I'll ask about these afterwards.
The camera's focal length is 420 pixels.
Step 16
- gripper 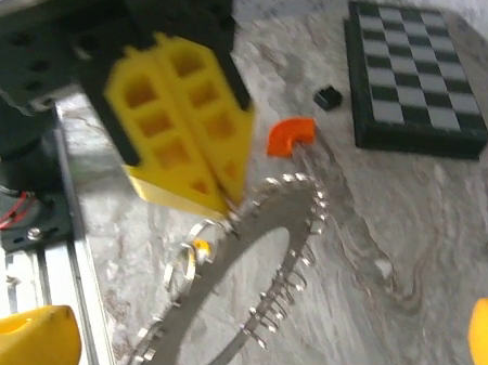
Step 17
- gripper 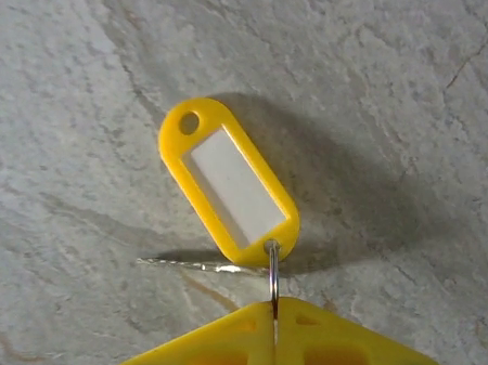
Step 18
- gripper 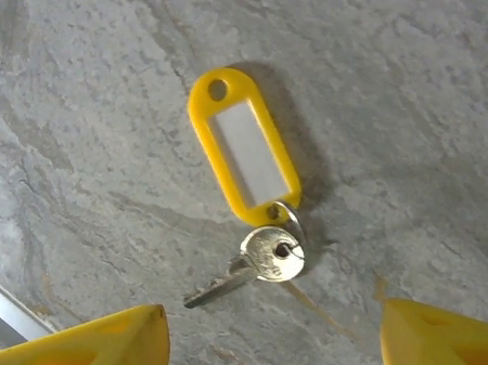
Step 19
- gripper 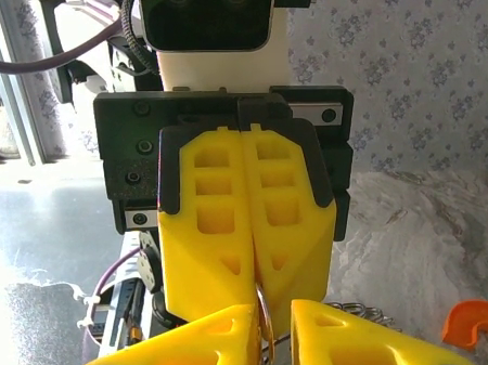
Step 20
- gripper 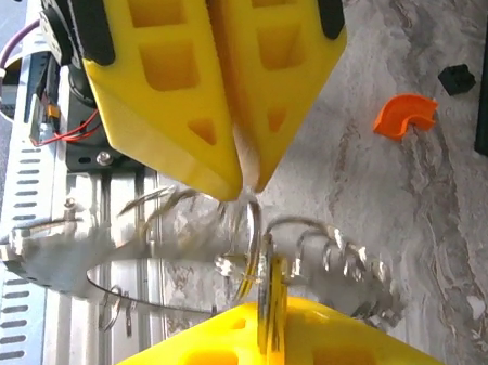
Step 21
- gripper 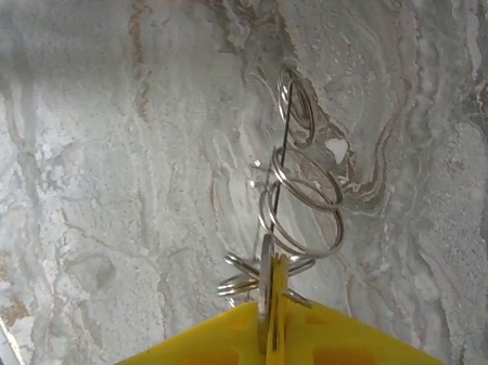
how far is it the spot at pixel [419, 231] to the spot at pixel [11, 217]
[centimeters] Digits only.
32.6
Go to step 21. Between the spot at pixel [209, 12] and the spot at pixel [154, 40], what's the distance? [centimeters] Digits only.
5.6
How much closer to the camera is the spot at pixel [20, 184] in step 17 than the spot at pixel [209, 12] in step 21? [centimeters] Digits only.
25.3
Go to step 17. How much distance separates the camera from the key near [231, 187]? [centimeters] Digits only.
10.9
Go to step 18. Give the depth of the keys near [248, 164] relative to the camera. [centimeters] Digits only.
12.5
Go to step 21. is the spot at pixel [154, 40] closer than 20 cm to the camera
No.
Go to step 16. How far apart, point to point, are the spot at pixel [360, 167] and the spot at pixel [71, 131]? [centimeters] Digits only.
39.2
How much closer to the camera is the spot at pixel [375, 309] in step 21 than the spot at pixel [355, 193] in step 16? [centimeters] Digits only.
20.0
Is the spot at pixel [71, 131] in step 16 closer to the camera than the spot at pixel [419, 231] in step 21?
No.
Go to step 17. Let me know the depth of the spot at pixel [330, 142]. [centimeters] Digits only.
11.0
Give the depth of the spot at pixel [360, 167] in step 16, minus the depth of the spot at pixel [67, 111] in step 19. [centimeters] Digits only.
-11.5
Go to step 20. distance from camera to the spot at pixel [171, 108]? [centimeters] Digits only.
8.4
